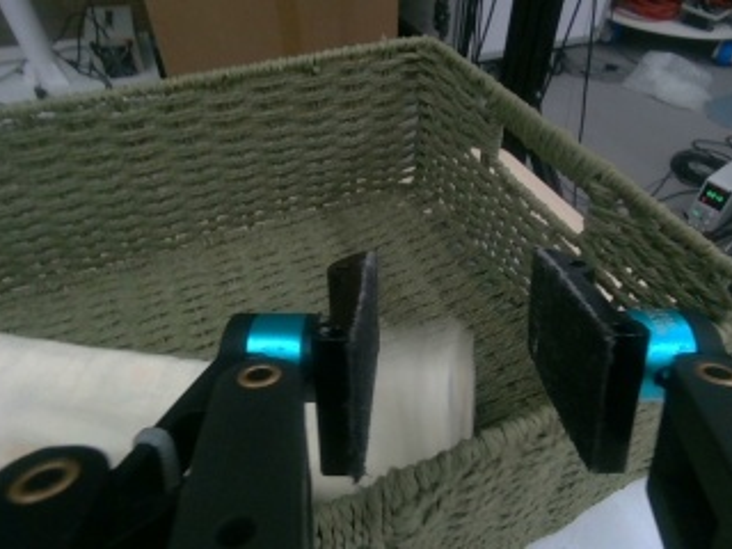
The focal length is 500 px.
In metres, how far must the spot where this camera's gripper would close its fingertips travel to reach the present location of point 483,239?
0.232

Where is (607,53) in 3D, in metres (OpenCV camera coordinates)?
(1.108, -1.015, 2.191)

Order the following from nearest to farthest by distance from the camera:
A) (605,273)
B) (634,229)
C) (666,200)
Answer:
(634,229) < (605,273) < (666,200)

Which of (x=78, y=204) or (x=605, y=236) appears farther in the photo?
(x=78, y=204)

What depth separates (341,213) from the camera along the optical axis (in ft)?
1.229

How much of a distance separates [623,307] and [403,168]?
0.207 metres

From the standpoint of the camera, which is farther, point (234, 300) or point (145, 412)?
point (234, 300)

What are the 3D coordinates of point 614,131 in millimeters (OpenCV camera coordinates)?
(908, -524, 1747)

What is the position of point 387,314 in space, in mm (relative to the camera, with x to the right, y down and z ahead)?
(14, 24, 306)

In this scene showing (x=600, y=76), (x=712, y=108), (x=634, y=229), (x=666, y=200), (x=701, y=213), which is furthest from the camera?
(x=600, y=76)

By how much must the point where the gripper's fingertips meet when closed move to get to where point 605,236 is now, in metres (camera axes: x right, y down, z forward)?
(0.094, -0.024, 0.113)

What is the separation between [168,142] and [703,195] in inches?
55.50

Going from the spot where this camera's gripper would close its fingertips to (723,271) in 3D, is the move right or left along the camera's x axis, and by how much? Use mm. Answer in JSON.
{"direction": "right", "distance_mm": 115}

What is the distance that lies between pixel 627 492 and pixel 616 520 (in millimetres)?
16

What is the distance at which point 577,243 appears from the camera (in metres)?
0.246

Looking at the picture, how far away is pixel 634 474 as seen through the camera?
225mm

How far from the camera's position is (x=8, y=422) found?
0.789 feet

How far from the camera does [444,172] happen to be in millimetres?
352

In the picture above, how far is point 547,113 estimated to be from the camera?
73.53 inches

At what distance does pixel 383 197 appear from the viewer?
386mm

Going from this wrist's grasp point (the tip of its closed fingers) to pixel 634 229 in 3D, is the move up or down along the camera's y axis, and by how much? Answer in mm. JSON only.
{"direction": "up", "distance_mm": 26}

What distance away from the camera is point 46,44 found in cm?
162.9

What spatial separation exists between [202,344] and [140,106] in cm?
13.6

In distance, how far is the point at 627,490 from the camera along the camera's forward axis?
233mm

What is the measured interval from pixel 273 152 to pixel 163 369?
0.504 ft

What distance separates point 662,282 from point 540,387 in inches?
3.68

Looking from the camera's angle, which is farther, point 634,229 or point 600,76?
point 600,76
